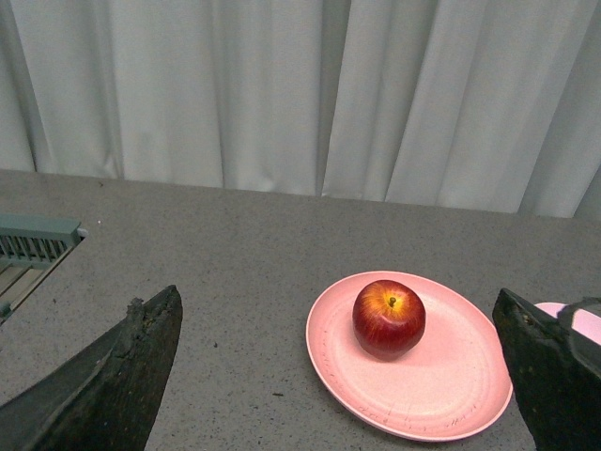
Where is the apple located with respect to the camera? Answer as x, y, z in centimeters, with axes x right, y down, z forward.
9.4, 8.5, 39.4
